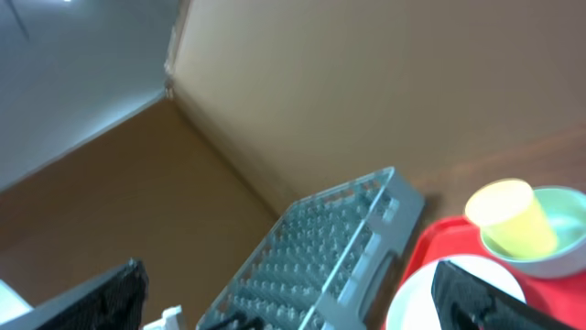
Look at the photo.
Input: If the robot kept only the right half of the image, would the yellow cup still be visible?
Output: yes
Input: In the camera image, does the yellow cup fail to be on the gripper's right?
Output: no
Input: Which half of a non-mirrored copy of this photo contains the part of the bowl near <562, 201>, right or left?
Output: right
